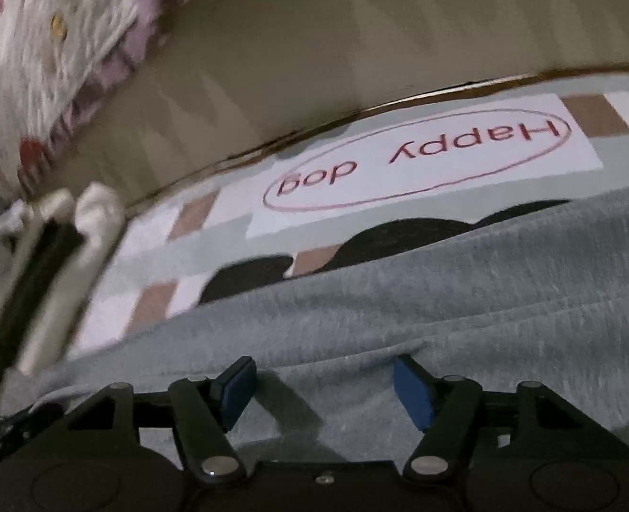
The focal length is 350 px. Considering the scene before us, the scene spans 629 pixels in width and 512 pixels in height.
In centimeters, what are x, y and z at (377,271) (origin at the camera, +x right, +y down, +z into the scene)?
(2.9, 0.7, 15.9)

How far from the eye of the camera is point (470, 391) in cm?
8.5

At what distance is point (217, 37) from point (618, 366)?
411 millimetres

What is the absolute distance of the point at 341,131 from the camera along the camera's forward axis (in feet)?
1.132

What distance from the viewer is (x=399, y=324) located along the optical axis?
147 millimetres

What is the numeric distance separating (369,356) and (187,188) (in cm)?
40.3

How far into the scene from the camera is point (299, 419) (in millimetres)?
134

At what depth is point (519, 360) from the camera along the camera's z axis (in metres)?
0.115

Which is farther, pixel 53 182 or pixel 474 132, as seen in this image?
pixel 53 182

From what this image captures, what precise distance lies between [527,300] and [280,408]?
114mm

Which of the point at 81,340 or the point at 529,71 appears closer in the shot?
the point at 529,71

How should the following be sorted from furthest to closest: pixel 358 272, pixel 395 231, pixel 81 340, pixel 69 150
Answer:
pixel 69 150 → pixel 81 340 → pixel 395 231 → pixel 358 272

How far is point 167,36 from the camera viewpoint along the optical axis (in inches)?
12.39

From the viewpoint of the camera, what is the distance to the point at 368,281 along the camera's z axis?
0.158 m

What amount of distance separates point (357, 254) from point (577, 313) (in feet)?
0.453

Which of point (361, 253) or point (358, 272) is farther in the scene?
point (361, 253)

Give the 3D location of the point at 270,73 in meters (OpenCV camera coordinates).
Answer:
(-0.048, -0.195, 0.341)

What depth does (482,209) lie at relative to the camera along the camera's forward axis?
19.8 cm

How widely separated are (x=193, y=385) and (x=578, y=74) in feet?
1.253

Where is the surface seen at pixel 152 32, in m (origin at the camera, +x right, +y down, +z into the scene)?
(-0.175, -0.246, 0.299)

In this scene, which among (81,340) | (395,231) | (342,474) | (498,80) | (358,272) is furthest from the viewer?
(81,340)

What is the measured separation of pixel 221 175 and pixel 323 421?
0.358 meters

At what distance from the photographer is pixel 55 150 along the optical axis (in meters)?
0.473
